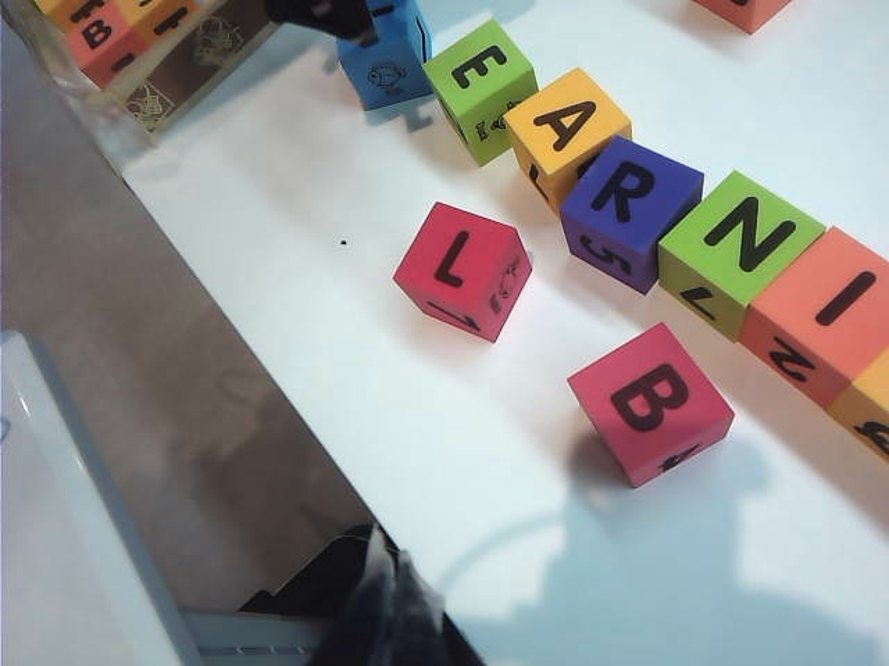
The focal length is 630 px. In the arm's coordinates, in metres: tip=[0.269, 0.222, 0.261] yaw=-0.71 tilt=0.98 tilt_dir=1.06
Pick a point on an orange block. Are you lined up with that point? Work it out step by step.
Orange block: pixel (566, 124)
Going straight down, the gripper lands at: (575, 597)
Offset right in the image ≈ 0.015 m
Offset up in the image ≈ 0.231 m
Image right, in the arm's axes = (cos(yaw), sin(yaw)) = (cos(-0.71), sin(-0.71)) = (0.758, -0.652)
Image up, in the arm's axes = (-sin(yaw), cos(yaw)) = (0.652, 0.758)
Move = offset right * image right + offset up * image up = 0.015 * (0.758, -0.652) + 0.231 * (0.652, 0.758) = (0.162, 0.165) m
Goal = tip + move = (0.269, 0.222) + (0.162, 0.165) = (0.431, 0.387) m
Length of the move = sqrt(0.162^2 + 0.165^2) = 0.231 m
Lined up (within 0.02 m)? 0.231 >= 0.02, so no
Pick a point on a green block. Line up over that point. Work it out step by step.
Green block: pixel (729, 249)
Going straight down, the gripper lands at: (575, 597)
Offset right in the image ≈ 0.084 m
Offset up in the image ≈ 0.146 m
Image right, in the arm's axes = (cos(yaw), sin(yaw)) = (cos(-0.71), sin(-0.71)) = (0.758, -0.652)
Image up, in the arm's axes = (-sin(yaw), cos(yaw)) = (0.652, 0.758)
Move = offset right * image right + offset up * image up = 0.084 * (0.758, -0.652) + 0.146 * (0.652, 0.758) = (0.159, 0.056) m
Goal = tip + move = (0.269, 0.222) + (0.159, 0.056) = (0.428, 0.278) m
Length of the move = sqrt(0.159^2 + 0.056^2) = 0.169 m
Lined up before the move (within 0.02 m)? 0.169 >= 0.02, so no
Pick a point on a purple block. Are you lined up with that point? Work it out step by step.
Purple block: pixel (634, 193)
Going straight down, the gripper lands at: (575, 597)
Offset right in the image ≈ 0.045 m
Offset up in the image ≈ 0.182 m
Image right, in the arm's axes = (cos(yaw), sin(yaw)) = (cos(-0.71), sin(-0.71)) = (0.758, -0.652)
Image up, in the arm's axes = (-sin(yaw), cos(yaw)) = (0.652, 0.758)
Move = offset right * image right + offset up * image up = 0.045 * (0.758, -0.652) + 0.182 * (0.652, 0.758) = (0.153, 0.109) m
Goal = tip + move = (0.269, 0.222) + (0.153, 0.109) = (0.422, 0.331) m
Length of the move = sqrt(0.153^2 + 0.109^2) = 0.188 m
Lined up (within 0.02 m)? 0.188 >= 0.02, so no
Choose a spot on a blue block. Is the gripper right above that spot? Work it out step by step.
Blue block: pixel (384, 70)
Going straight down, the gripper lands at: (575, 597)
Offset right in the image ≈ -0.102 m
Offset up in the image ≈ 0.317 m
Image right, in the arm's axes = (cos(yaw), sin(yaw)) = (cos(-0.71), sin(-0.71)) = (0.758, -0.652)
Image up, in the arm's axes = (-sin(yaw), cos(yaw)) = (0.652, 0.758)
Move = offset right * image right + offset up * image up = -0.102 * (0.758, -0.652) + 0.317 * (0.652, 0.758) = (0.129, 0.307) m
Goal = tip + move = (0.269, 0.222) + (0.129, 0.307) = (0.398, 0.529) m
Length of the move = sqrt(0.129^2 + 0.307^2) = 0.333 m
Lined up (within 0.02 m)? 0.333 >= 0.02, so no
